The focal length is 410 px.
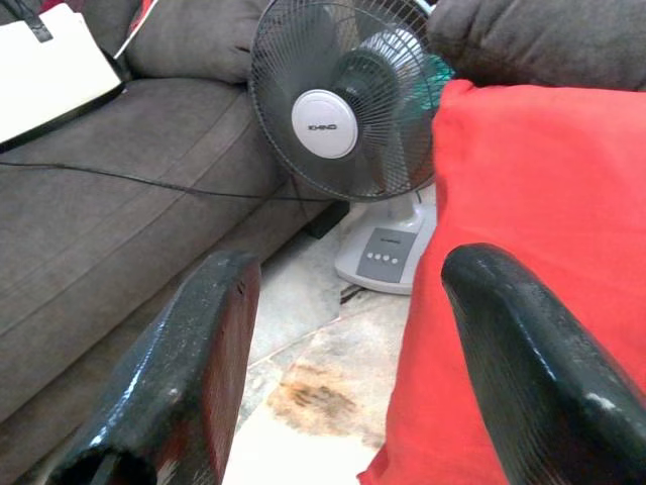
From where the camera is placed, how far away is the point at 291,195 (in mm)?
822

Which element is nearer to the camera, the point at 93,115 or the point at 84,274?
the point at 84,274

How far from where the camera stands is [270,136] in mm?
665

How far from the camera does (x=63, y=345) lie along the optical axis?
0.612m

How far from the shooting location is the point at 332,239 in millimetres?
1001

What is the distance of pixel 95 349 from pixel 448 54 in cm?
68.1

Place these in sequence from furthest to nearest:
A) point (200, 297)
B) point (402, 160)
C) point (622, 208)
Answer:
1. point (402, 160)
2. point (622, 208)
3. point (200, 297)

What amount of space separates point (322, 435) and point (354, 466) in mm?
73

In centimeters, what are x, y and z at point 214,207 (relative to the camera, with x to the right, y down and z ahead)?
(-19.0, -5.6, 70.8)

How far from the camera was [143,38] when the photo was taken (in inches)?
35.54

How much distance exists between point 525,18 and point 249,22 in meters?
0.487

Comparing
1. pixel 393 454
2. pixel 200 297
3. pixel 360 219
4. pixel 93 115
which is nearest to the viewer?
pixel 200 297

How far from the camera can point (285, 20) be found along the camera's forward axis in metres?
0.567

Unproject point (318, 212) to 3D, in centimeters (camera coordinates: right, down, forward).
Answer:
(-1.3, -6.2, 93.6)

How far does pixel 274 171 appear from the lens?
767 mm

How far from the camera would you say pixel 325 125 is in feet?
1.874

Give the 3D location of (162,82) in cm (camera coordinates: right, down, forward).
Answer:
(-32.8, -31.8, 82.2)

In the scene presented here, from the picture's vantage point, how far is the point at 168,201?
0.655m

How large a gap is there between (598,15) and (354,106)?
303 mm

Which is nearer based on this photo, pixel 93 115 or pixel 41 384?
pixel 41 384

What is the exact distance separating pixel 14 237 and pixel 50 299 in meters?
0.100

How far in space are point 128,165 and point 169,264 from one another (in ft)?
0.567

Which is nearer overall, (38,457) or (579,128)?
(579,128)
